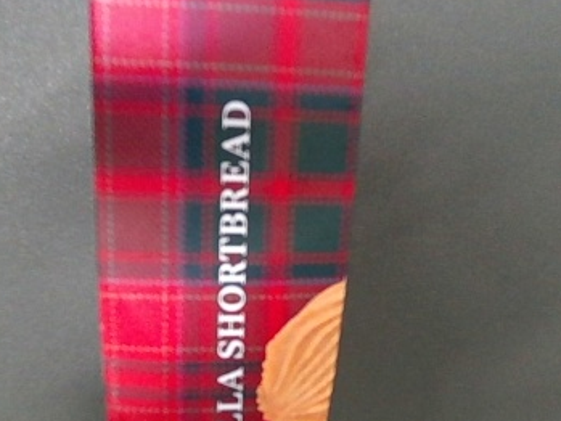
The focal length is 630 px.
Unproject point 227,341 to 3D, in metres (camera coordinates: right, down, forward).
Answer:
(-0.009, 0.022, 0.102)

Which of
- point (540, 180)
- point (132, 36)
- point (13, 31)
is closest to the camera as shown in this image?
point (132, 36)

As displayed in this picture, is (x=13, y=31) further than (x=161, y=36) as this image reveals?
Yes

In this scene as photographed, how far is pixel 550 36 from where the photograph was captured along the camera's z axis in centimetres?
20.2

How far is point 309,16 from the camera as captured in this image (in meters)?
0.096

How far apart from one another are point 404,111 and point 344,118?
103mm

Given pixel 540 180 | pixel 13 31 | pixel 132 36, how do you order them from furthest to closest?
pixel 540 180, pixel 13 31, pixel 132 36

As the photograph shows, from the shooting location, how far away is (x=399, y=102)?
198 mm

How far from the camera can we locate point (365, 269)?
20.6 cm

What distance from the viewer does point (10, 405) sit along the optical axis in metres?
0.196

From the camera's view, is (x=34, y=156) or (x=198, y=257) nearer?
(x=198, y=257)

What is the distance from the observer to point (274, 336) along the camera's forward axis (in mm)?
103

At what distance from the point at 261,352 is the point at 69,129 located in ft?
0.362

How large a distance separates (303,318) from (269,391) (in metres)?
0.014

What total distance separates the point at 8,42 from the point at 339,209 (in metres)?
0.122

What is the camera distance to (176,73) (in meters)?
0.094

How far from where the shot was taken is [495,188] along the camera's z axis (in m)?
0.209

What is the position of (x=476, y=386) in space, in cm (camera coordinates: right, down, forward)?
(7.2, 6.4, 22.2)

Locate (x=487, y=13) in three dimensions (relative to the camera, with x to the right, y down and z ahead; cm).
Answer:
(6.3, -6.0, 19.7)

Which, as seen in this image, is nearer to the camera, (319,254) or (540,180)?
(319,254)

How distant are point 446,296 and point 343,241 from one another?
12.0cm

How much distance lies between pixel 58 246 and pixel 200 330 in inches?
4.11

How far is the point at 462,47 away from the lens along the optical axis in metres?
0.198
